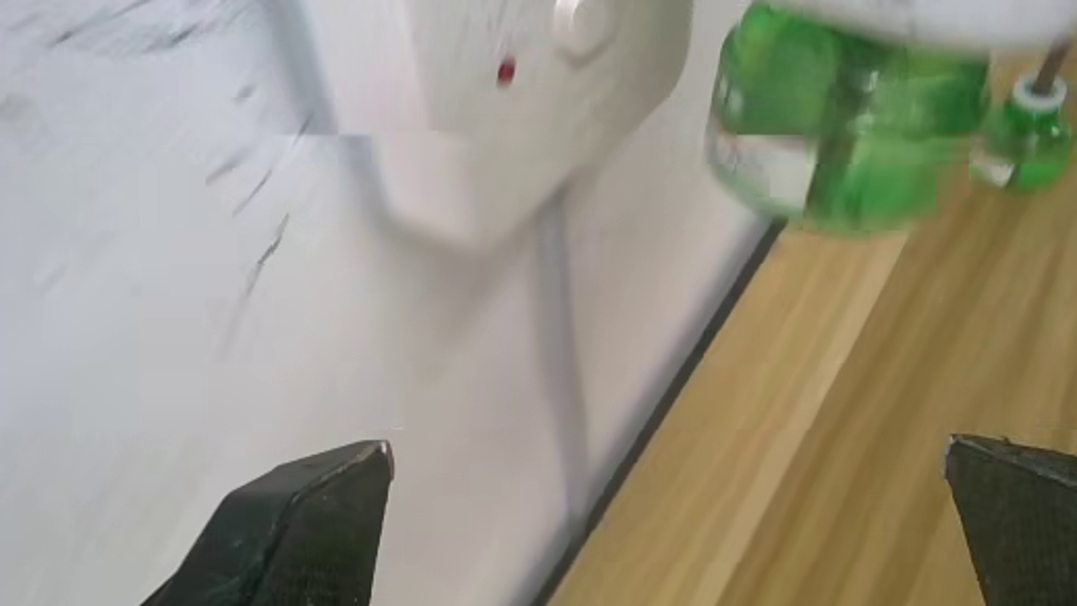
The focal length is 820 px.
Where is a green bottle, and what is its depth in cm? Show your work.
Location: (841, 131)
Edge pixels: (714, 96), (964, 159)
Size in the image = sqrt((964 - 714)^2 + (159 - 96)^2) = 258 px
Physical size: about 4.1 cm
Depth = focal length * physical size / size in the image = 820 * 4.1 / 258 = 13.0 cm
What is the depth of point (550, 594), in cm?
32.4
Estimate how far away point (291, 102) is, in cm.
13.3
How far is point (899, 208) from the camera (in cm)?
12.8
